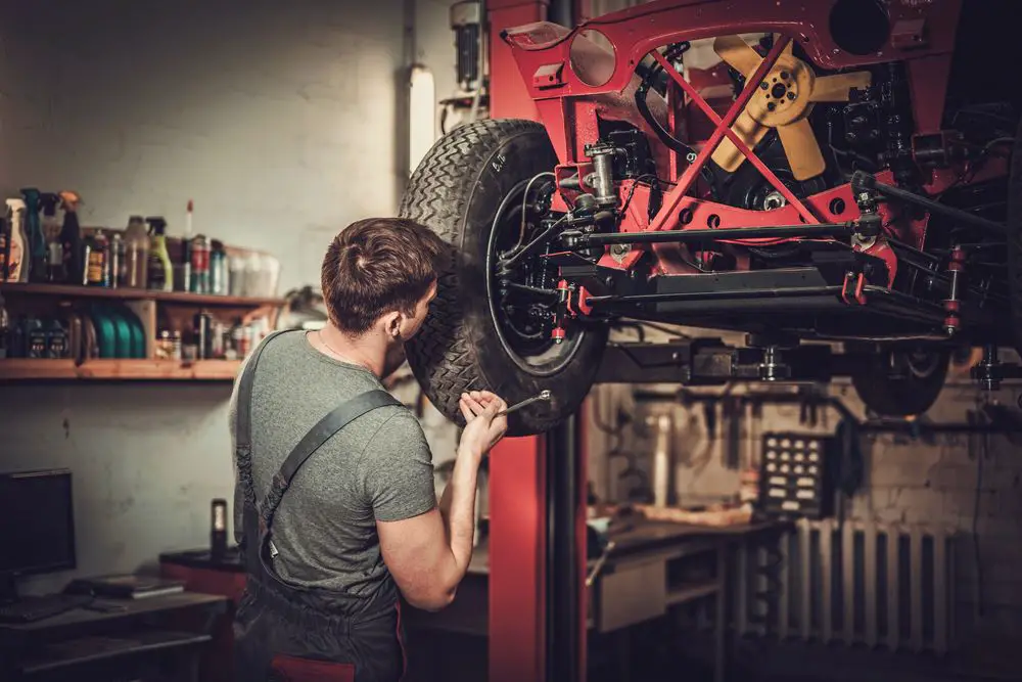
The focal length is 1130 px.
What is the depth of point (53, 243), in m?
4.227
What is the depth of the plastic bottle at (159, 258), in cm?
459.0
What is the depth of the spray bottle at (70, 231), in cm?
428.5
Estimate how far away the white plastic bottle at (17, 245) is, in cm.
405.1
